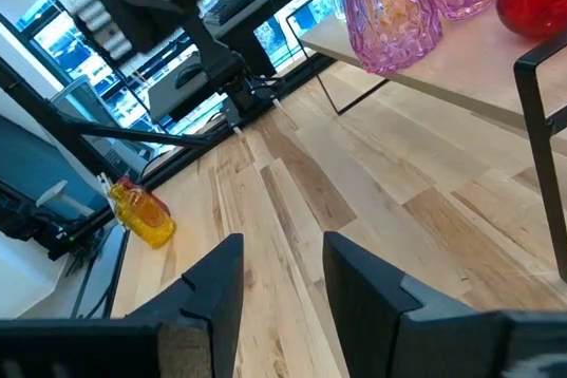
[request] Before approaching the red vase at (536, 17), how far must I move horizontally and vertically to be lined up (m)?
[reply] Roughly 0.152 m to the right and 0.079 m up.
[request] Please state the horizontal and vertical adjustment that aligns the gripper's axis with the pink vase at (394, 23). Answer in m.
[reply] The sideways and vertical offset from the gripper's axis to the pink vase at (394, 23) is 0.100 m to the right and 0.083 m up.
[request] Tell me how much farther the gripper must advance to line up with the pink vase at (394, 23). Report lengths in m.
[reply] Approximately 0.201 m.
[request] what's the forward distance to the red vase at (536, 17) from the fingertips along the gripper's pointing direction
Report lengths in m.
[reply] That'd be 0.122 m.
